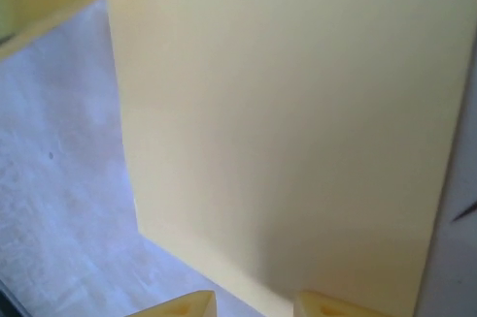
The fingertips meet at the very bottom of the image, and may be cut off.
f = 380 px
Please find the distance between the yellow sheet at pixel (303, 102) and the gripper's fingertips. Measure in centimetres. Number only.
Answer:
5.2
